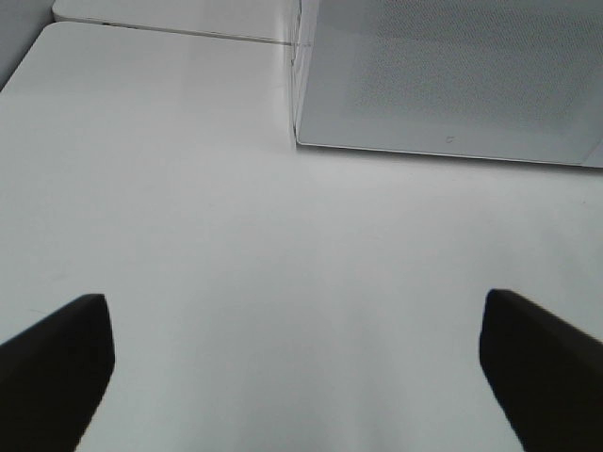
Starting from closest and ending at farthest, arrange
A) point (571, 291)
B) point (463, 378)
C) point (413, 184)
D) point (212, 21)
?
point (463, 378) < point (571, 291) < point (413, 184) < point (212, 21)

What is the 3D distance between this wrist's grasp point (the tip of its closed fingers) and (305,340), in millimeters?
280

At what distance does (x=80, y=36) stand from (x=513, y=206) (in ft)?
1.999

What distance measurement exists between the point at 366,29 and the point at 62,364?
395 millimetres

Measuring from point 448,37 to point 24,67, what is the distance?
1.688ft

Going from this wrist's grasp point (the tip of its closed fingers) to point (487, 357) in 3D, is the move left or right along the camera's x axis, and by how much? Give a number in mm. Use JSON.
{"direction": "right", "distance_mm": 48}

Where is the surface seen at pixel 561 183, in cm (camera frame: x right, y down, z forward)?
(30.5, -2.6, 54.7)

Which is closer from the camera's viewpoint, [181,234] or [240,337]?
[240,337]

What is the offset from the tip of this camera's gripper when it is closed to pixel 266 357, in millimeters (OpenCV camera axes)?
(-27, 91, 255)

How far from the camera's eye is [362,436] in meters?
0.343

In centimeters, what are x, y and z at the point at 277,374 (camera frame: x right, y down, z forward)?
(-1.8, 13.3, 36.8)

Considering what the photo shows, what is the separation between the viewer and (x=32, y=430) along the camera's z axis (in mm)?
87

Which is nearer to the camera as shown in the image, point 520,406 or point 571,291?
point 520,406

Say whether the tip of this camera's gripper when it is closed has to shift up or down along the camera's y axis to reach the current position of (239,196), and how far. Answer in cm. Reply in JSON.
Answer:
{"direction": "up", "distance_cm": 4.1}

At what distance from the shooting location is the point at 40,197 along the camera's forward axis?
0.462 metres

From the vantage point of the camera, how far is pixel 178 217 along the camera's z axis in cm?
46.2

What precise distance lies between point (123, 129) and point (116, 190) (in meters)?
0.097

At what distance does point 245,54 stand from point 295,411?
0.494 metres

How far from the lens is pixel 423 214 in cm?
49.4

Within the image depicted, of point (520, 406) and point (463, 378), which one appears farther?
point (463, 378)

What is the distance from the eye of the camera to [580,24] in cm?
42.5

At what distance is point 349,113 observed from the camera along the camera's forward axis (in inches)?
19.46

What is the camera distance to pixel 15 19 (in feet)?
1.960

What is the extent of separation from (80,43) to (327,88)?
1.274ft

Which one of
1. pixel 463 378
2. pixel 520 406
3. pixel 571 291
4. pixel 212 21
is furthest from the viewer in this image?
pixel 212 21

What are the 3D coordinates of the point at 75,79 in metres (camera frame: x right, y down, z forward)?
(-0.282, -0.159, 0.592)

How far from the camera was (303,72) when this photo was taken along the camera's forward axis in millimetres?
469
